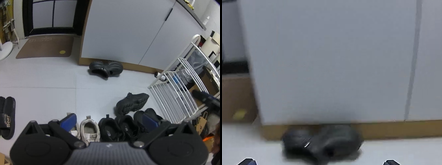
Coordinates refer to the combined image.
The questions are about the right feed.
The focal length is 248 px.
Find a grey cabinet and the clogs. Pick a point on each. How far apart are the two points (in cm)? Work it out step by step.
Grey cabinet: pixel (341, 13), depth ≈ 61.0 cm
Clogs: pixel (320, 142), depth ≈ 74.9 cm
Gap across the image ≈ 35.5 cm
Depth gap = 74.9 - 61.0 = 13.9 cm
Straight-line distance = √(gap across the image² + depth gap²) = √(35.5² + 13.9²) = 38.1 cm
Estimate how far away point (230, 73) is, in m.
1.300
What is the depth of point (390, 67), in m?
0.692
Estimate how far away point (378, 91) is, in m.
0.738
